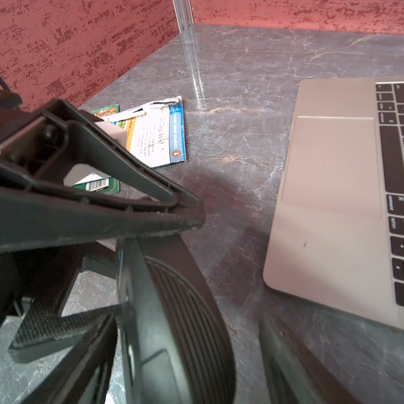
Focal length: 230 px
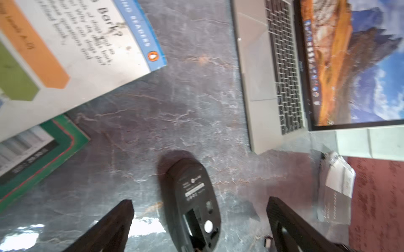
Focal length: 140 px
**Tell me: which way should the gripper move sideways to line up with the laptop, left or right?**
right

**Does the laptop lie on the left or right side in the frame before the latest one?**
right

